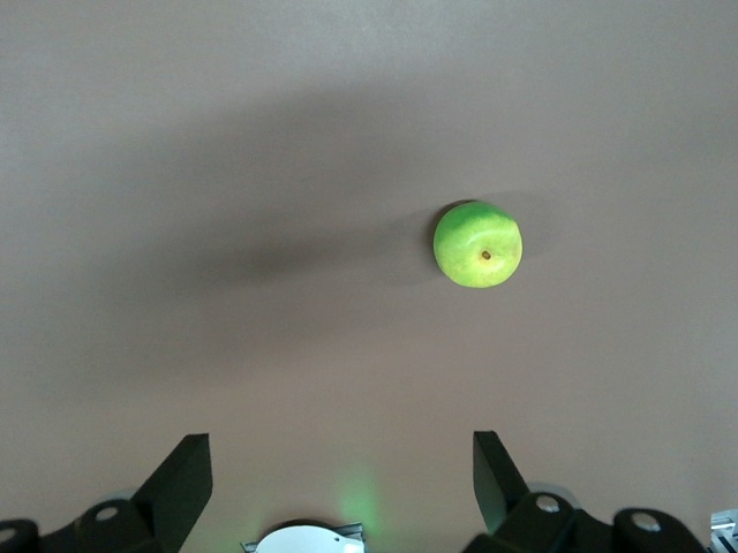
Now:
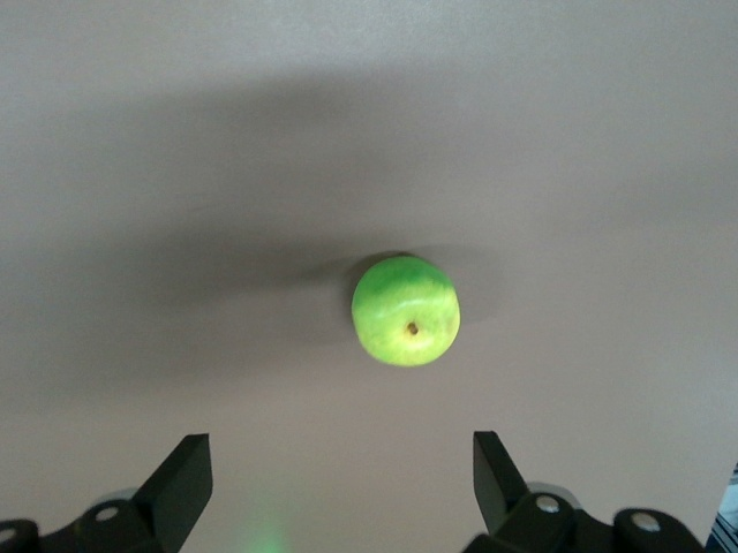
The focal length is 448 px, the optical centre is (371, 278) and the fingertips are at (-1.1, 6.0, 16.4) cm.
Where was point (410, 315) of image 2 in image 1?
[484, 243]
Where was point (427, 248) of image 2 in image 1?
[488, 195]
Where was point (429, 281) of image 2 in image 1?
[497, 216]
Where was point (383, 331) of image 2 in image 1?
[464, 257]
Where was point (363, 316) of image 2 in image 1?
[446, 247]
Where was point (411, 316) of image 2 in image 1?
[484, 244]
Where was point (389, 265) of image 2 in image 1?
[462, 208]
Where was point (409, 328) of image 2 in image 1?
[483, 255]
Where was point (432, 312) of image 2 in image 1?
[502, 240]
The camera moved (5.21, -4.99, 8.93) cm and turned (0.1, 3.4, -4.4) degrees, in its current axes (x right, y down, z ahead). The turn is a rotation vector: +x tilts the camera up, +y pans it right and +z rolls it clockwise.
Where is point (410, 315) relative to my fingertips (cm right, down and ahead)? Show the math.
Match in image 1: (484, 243)
Lens distortion: small
Without the rotation = (484, 243) rotated by (-0.1, -3.4, 4.4) degrees = (458, 252)
Parallax in y = 252 - 315 = -63 px
Pixels from centre = 252 - 278 = -26 px
Depth = (focal length × move down - pixels from centre × move ahead) / parallax = (448 × (-4.99) - (-26) × 8.93) / (-63) = (-2235.52 - (-232.18)) / (-63) = -2003.34 / (-63) = 31.8 cm
Right of the camera = (x - centre x) × depth / focal length = (410 - 371) × 31.8 / 448 = 2.8 cm
Down from the camera = (y - centre y) × depth / focal length = (315 - 278) × 31.8 / 448 = 2.6 cm
From the fingertips = (right, down, depth) - fingertips = (2.8, 2.6, 31.8) - (-1.1, 6.0, 16.4) = (3.9, -3.4, 15.4) cm
Would the fingertips close on that exact spot? no
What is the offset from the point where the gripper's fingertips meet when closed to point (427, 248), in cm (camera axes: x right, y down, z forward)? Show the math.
Match in image 1: (488, 195)
Lens distortion: small
Without the rotation = (488, 195) rotated by (-0.1, -3.4, 4.4) degrees = (466, 205)
Parallax in y = 205 - 248 = -43 px
Pixels from centre = 205 - 278 = -73 px
Depth = (focal length × move down - pixels from centre × move ahead) / parallax = (448 × (-4.99) - (-73) × 8.93) / (-43) = (-2235.52 - (-651.89)) / (-43) = -1583.63 / (-43) = 36.8 cm
Right of the camera = (x - centre x) × depth / focal length = (427 - 371) × 36.8 / 448 = 4.6 cm
Down from the camera = (y - centre y) × depth / focal length = (248 - 278) × 36.8 / 448 = -2.5 cm
From the fingertips = (right, down, depth) - fingertips = (4.6, -2.5, 36.8) - (-1.1, 6.0, 16.4) = (5.7, -8.5, 20.4) cm
Would the fingertips close on that exact spot? no
